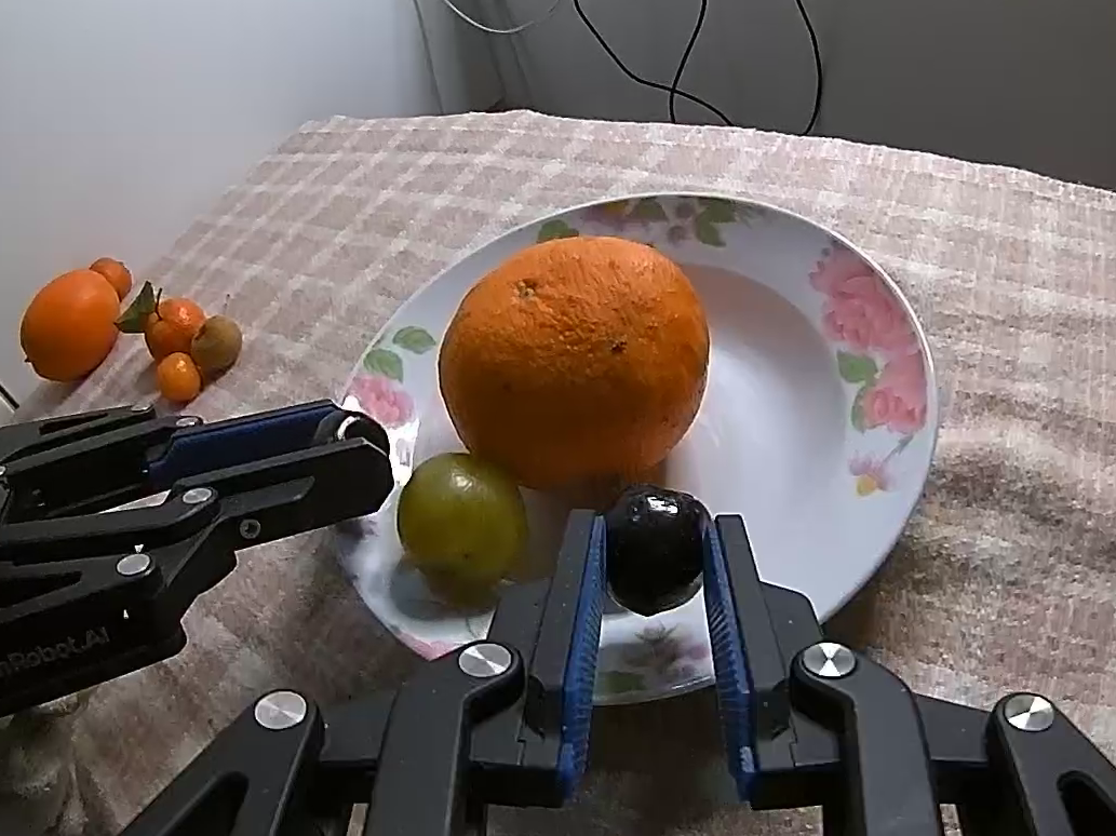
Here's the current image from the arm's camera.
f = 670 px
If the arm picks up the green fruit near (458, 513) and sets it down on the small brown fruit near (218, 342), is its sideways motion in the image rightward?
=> No
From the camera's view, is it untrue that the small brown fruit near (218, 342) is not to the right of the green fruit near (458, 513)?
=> No
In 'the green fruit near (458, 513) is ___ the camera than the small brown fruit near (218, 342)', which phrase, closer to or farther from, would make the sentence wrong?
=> Farther from
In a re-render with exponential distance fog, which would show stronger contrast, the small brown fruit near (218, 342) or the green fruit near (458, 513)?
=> The green fruit
